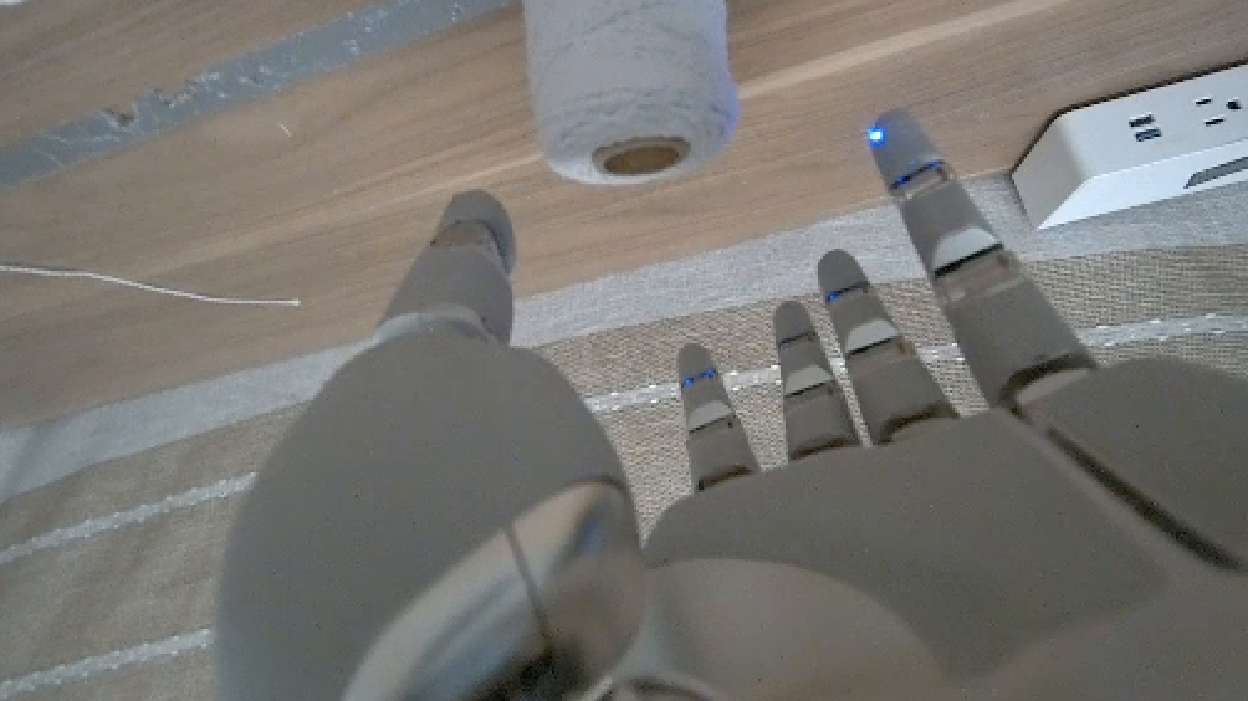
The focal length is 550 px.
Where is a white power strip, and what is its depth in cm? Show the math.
Position in the image: (1187, 125)
Edges: (1169, 84), (1197, 189)
Apparent span = √((1197 - 1169)² + (189 - 84)²) = 109 px
Real span ≈ 6.6 cm
Depth = focal length × real span / apparent span = 550 × 6.6 / 109 = 33.3 cm
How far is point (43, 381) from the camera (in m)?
0.454
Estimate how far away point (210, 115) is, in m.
0.235
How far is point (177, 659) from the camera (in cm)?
43.4
